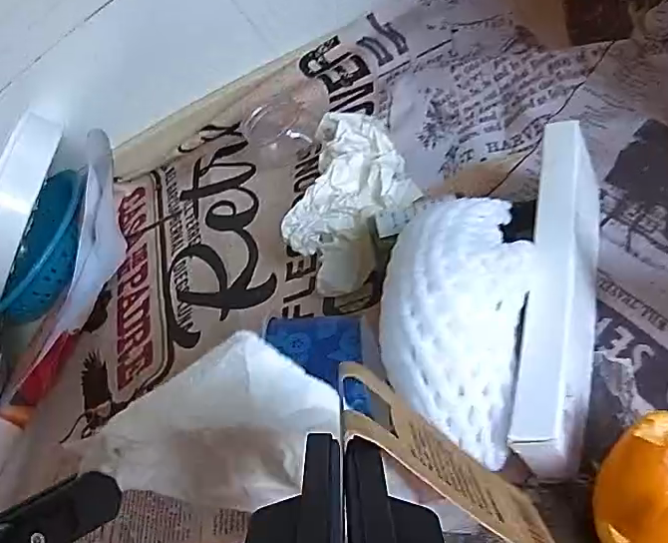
measured distance the surface at (403, 174) to the surface at (602, 533): 9.7 inches.
measured distance the surface at (368, 198) to the surface at (216, 252): 5.9 inches.
measured distance the surface at (361, 42) to the surface at (390, 61): 1.3 inches.
measured depth of the surface at (491, 50): 16.5 inches.
depth of the surface at (602, 533): 6.9 inches.
the surface at (403, 174) distance from lens: 14.6 inches.
